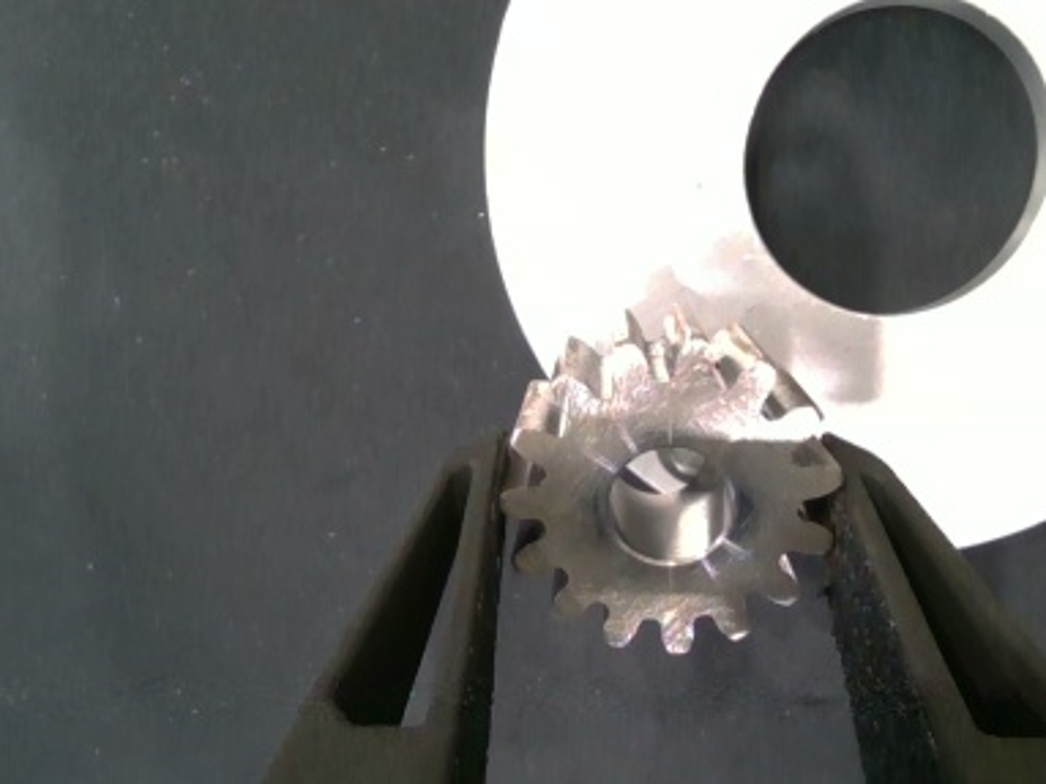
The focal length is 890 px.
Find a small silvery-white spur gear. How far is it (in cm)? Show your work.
Position in the image: (673, 452)
Edge pixels: (555, 375), (783, 603)
Apparent size = sqrt((783 - 555)^2 + (603 - 375)^2) = 322 px
Real size ≈ 4.1 cm
Depth = focal length * real size / apparent size = 890 * 4.1 / 322 = 11.3 cm
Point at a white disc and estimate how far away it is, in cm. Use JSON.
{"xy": [1017, 392], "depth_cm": 15.6}
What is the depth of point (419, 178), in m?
0.16
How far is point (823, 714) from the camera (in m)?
0.18
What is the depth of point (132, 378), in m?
0.17
